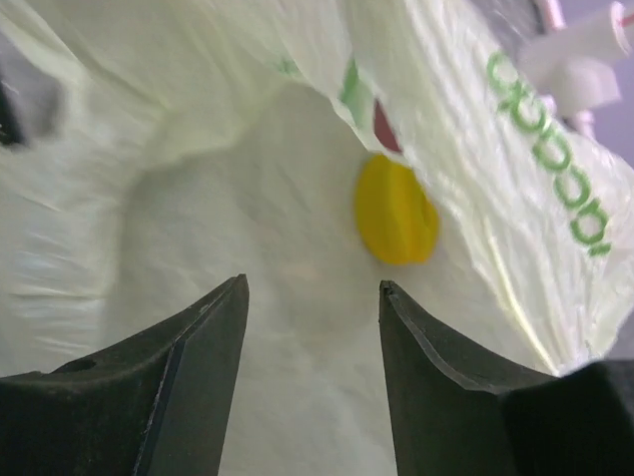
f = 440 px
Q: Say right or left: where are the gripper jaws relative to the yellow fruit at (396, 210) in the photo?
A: left
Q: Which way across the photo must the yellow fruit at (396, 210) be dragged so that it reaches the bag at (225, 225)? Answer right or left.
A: left
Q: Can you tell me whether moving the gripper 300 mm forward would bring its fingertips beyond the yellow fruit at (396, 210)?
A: yes
